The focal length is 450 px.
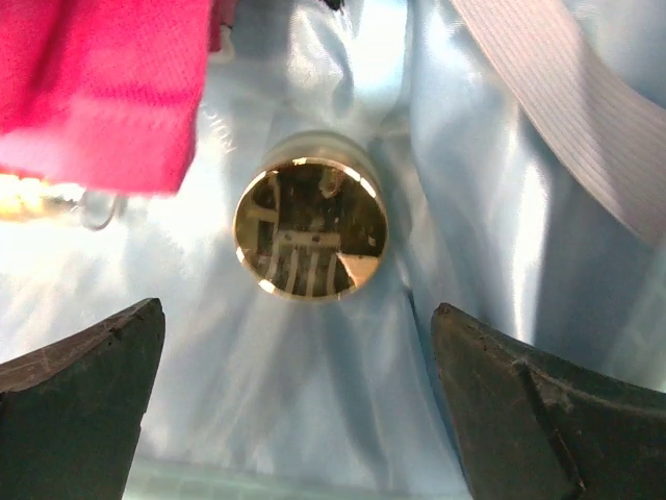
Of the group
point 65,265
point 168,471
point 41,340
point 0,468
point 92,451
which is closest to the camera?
point 0,468

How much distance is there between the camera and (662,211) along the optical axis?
99 mm

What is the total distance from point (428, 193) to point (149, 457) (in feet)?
0.431

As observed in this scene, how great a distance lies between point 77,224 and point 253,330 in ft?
0.321

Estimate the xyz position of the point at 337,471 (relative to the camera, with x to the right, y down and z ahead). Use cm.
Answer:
(0.1, 7.6, 15.4)

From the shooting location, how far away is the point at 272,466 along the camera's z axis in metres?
0.153

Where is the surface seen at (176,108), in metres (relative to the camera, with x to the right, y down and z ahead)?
(-0.033, -0.030, 0.094)

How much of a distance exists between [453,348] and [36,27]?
0.127 m

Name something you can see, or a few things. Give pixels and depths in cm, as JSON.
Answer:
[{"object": "grey strap", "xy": [588, 115], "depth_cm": 11.2}]

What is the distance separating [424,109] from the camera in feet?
0.477

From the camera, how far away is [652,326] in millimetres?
99

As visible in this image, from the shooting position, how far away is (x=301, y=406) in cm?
17.1

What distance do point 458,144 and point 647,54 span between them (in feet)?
0.161

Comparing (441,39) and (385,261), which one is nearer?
(441,39)

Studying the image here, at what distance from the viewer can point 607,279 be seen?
0.111 metres

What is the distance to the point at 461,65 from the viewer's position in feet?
0.434

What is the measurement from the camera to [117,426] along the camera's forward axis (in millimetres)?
108

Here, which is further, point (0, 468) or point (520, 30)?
point (520, 30)
